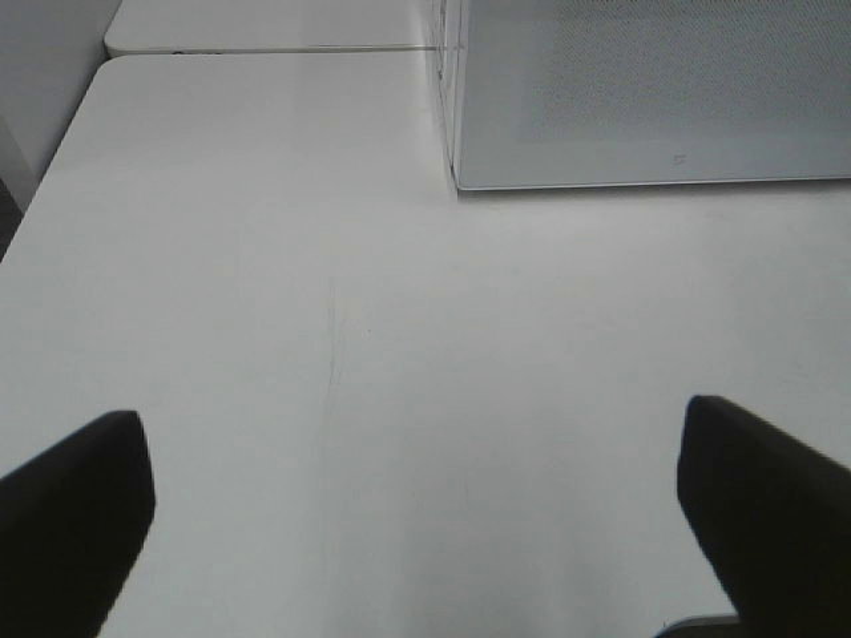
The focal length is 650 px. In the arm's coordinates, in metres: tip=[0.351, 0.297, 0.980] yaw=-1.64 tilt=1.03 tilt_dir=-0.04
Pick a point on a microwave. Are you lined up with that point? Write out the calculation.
Microwave: at (565, 92)
Going straight down, the gripper lands: below the picture
Error right in the picture ≈ 0.102 m
Error up in the picture ≈ 0.366 m
Picture right, in the arm's axes = (cos(yaw), sin(yaw)) = (cos(-1.64), sin(-1.64)) = (-0.069, -0.998)
Picture up, in the arm's axes = (-sin(yaw), cos(yaw)) = (0.998, -0.069)
Move = error right · picture right + error up · picture up = 0.102 · (-0.069, -0.998) + 0.366 · (0.998, -0.069) = (0.358, -0.127) m
New position = tip + move = (0.351, 0.297) + (0.358, -0.127) = (0.709, 0.170) m
Distance to move = √(0.358² + (-0.127)²) = 0.380 m
Lined up (within 0.02 m)? 0.380 ≥ 0.02, so no
